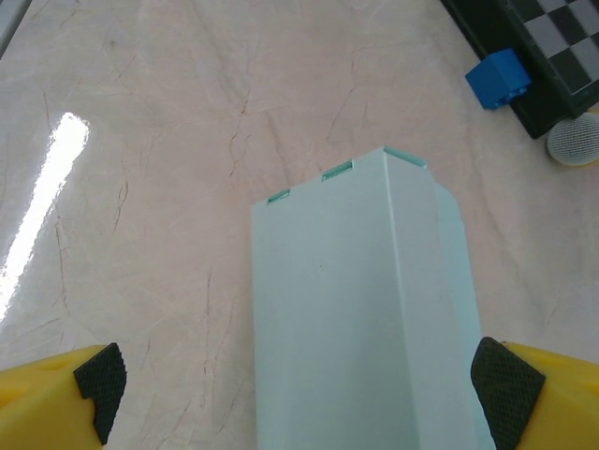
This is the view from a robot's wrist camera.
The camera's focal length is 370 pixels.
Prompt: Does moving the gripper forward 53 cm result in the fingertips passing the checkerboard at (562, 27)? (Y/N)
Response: Y

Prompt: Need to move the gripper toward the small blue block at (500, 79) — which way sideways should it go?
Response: right

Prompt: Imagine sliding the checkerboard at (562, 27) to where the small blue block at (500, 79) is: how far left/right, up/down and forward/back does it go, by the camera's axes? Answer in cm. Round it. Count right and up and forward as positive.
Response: -8, -6, -3

